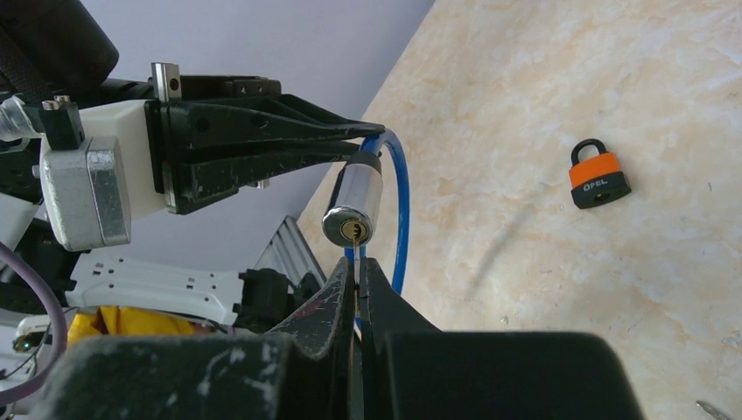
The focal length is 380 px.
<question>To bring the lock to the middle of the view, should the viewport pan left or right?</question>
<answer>Right</answer>
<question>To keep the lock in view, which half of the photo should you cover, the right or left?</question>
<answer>Left</answer>
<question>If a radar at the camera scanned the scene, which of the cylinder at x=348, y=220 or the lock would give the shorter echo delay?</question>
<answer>The cylinder</answer>
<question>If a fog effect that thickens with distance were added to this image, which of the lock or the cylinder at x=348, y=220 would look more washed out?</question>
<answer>The lock</answer>
